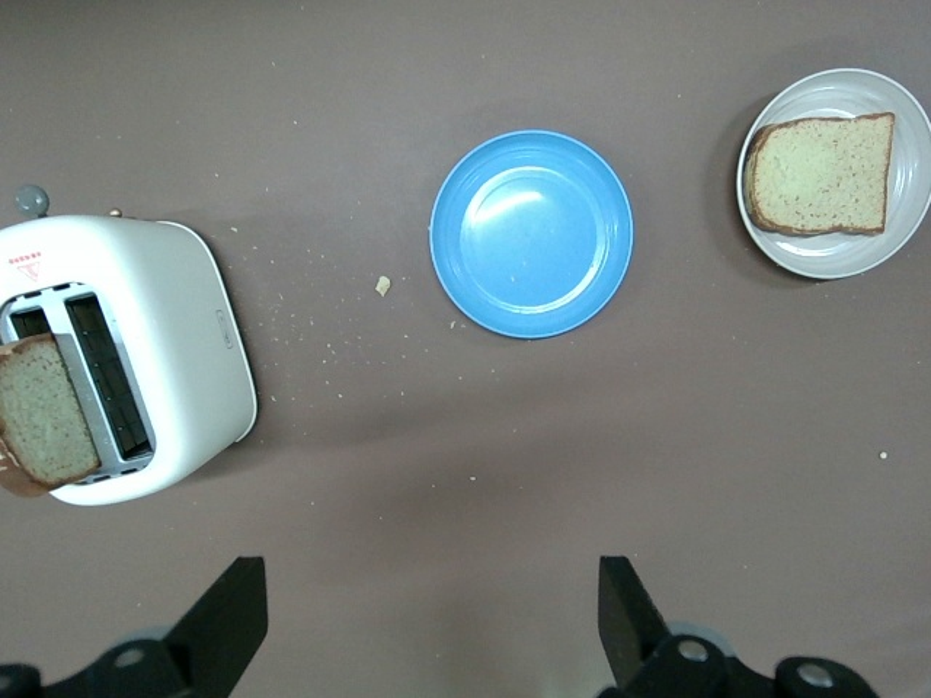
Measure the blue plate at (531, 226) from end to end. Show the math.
Actual size ≈ 20.0 cm
Edge pixels: (530, 131), (530, 338)
Size in the image = 338 - 131 = 207 px
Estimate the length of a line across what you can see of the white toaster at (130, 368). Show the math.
Actual size ≈ 21.1 cm
Edge pixels: (79, 215), (169, 484)
Size in the image = √((169 - 79)² + (484 - 215)²) = 284 px
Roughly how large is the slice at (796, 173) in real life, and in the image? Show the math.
Actual size ≈ 13.7 cm
Edge pixels: (746, 175), (887, 172)
Size in the image = √((887 - 746)² + (175 - 172)²) = 141 px
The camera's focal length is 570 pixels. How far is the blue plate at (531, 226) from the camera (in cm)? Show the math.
Depth = focal length × actual size / size in the image = 570 × 20.0 / 207 = 55.1 cm
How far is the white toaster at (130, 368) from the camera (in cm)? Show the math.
Depth = focal length × actual size / size in the image = 570 × 21.1 / 284 = 42.3 cm
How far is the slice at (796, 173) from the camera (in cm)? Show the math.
Depth = focal length × actual size / size in the image = 570 × 13.7 / 141 = 55.4 cm
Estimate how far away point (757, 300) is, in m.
0.59
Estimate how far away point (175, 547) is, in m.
0.61
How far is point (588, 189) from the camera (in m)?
0.55
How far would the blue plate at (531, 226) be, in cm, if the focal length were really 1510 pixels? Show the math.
Depth = focal length × actual size / size in the image = 1510 × 20.0 / 207 = 145.9 cm
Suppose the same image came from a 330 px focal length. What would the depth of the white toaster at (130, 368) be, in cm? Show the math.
Depth = focal length × actual size / size in the image = 330 × 21.1 / 284 = 24.5 cm
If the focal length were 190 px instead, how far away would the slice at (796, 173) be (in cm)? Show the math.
Depth = focal length × actual size / size in the image = 190 × 13.7 / 141 = 18.5 cm
